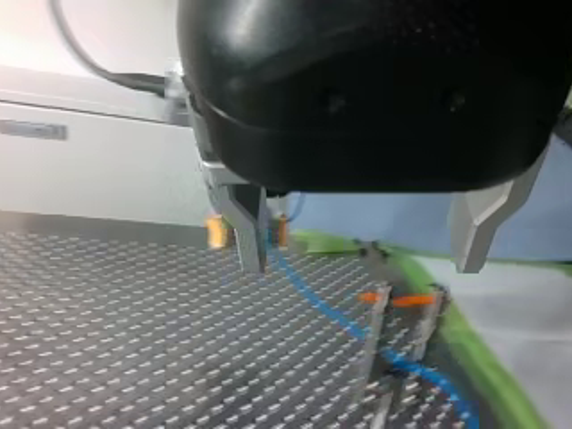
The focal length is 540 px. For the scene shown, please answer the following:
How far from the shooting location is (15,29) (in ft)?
3.85

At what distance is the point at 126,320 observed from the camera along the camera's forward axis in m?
0.47

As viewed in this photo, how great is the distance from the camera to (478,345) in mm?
516

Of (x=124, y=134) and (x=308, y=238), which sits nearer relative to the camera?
(x=308, y=238)

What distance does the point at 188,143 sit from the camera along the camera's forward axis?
112.1 cm

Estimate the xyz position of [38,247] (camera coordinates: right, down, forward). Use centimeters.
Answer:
(-25.0, 3.4, 56.8)

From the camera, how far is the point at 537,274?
2.430 feet

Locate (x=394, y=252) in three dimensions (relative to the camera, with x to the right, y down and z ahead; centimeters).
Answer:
(14.4, 5.1, 71.7)

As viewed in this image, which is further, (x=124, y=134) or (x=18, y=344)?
(x=124, y=134)

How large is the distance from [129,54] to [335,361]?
993mm

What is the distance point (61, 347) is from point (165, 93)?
0.729ft

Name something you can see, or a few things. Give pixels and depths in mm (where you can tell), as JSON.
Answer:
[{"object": "green tape", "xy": [472, 358], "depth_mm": 493}, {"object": "blue cable", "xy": [329, 308]}]

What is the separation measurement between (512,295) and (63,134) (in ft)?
2.79

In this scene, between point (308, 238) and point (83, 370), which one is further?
point (308, 238)

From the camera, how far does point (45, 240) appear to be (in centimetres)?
58.6

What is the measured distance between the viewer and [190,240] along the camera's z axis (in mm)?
644

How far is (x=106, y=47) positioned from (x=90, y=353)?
0.96 m

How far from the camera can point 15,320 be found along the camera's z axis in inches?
17.44
